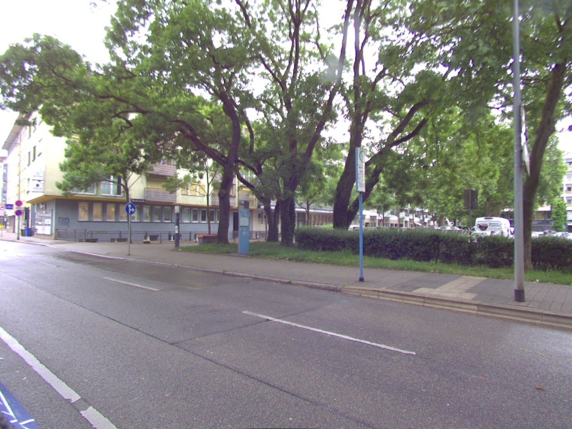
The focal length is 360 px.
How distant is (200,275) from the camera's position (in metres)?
11.5

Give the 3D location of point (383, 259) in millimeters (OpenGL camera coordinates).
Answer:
(3642, -1625, -13434)

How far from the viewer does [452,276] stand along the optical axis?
32.4ft

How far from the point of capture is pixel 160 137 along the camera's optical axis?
21.6 m

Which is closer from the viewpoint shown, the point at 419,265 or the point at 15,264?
the point at 419,265

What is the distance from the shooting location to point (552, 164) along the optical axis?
1949 inches

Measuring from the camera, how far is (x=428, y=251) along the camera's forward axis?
1371cm

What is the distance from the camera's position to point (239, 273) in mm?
11476

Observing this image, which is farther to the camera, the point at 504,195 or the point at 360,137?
the point at 504,195

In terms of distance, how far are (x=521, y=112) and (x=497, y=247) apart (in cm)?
661

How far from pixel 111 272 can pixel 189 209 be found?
3241 centimetres

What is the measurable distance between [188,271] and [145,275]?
1.65 m

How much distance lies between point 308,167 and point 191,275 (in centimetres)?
890

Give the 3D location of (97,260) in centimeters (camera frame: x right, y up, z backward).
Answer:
(-888, -209, -1670)

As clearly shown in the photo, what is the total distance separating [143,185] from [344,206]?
24428 millimetres

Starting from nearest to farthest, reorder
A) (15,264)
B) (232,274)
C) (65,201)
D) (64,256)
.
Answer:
(232,274), (15,264), (64,256), (65,201)

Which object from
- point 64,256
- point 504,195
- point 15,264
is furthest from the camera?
point 504,195

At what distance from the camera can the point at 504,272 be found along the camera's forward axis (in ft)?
33.7

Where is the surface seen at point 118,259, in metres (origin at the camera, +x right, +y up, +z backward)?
(-7.95, -2.05, -16.84)

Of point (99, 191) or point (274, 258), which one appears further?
point (99, 191)

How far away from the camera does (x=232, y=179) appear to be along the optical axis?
20.6 metres

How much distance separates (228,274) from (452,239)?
26.8 ft

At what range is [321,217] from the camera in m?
66.6
